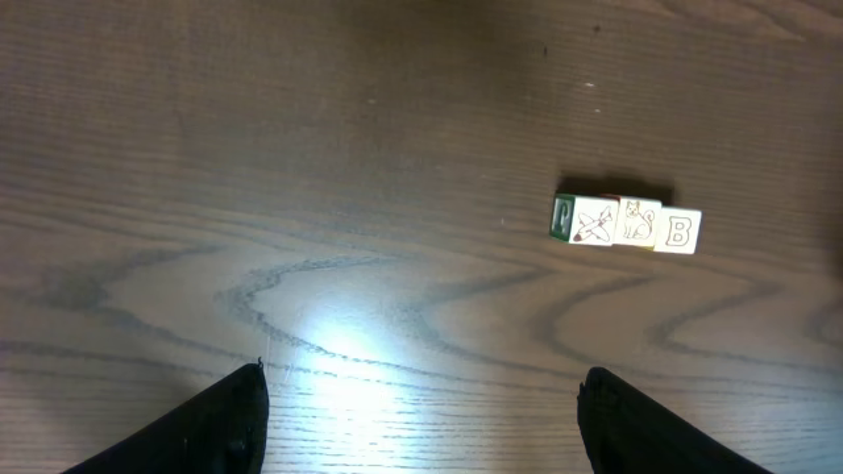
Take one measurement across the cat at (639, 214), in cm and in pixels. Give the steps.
Physical size ≈ 2.4 cm
Edge pixels: (639, 202), (639, 238)
Size in the image = 238 - 202 = 36 px
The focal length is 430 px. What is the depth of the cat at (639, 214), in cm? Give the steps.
Depth = focal length × physical size / size in the image = 430 × 2.4 / 36 = 28.7 cm
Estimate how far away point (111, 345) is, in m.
0.26
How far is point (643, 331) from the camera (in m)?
0.32
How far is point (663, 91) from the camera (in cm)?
29.3
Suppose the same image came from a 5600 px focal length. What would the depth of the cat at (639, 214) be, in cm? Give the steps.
Depth = focal length × physical size / size in the image = 5600 × 2.4 / 36 = 373.3 cm
